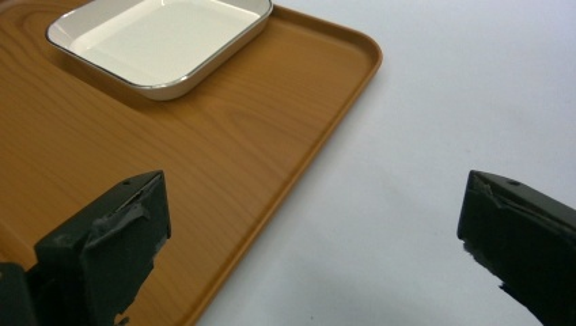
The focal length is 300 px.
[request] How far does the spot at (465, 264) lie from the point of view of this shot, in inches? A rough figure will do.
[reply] 6 in
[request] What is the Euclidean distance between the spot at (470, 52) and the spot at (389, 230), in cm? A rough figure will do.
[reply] 19 cm
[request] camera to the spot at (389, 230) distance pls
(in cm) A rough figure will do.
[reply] 16 cm
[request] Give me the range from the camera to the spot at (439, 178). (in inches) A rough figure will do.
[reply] 7 in
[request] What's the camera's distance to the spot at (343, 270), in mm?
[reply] 150 mm
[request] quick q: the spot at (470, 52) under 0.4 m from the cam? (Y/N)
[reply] Y
